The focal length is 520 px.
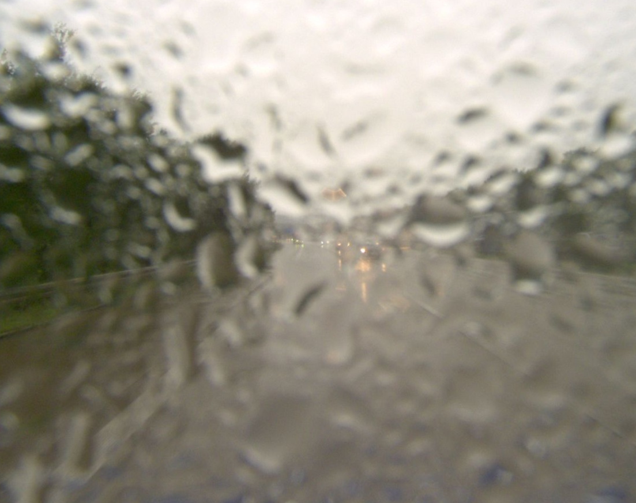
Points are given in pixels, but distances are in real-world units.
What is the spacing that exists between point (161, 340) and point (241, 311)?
3.62 meters

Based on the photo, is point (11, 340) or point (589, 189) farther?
point (589, 189)

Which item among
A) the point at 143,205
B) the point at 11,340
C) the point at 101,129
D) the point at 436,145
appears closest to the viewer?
the point at 11,340

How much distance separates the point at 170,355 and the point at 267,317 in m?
3.76

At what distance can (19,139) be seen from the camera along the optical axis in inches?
658

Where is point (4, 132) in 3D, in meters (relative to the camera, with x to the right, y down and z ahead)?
(-10.44, -3.96, 17.45)

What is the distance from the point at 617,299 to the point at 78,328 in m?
10.5

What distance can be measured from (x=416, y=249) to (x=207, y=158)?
2411cm

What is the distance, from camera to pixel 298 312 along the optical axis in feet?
39.4

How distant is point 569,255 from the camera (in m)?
23.7

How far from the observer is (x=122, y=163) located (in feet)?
77.3

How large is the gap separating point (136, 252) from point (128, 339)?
19.3 m

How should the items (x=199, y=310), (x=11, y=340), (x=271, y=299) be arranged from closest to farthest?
(x=11, y=340), (x=199, y=310), (x=271, y=299)

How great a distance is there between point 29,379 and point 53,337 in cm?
407

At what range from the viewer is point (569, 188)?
78.2m

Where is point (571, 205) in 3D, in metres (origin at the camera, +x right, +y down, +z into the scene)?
(35.23, -6.41, 73.20)

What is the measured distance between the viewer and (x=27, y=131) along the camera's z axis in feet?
54.8

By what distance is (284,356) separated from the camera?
7.52 metres

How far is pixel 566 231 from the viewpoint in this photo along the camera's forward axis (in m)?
73.2

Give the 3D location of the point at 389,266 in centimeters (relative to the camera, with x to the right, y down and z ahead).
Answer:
(399, 83, 2963)

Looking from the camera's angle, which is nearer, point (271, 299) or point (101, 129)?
point (271, 299)

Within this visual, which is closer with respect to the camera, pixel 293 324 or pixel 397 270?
pixel 293 324

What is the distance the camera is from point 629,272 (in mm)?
5641
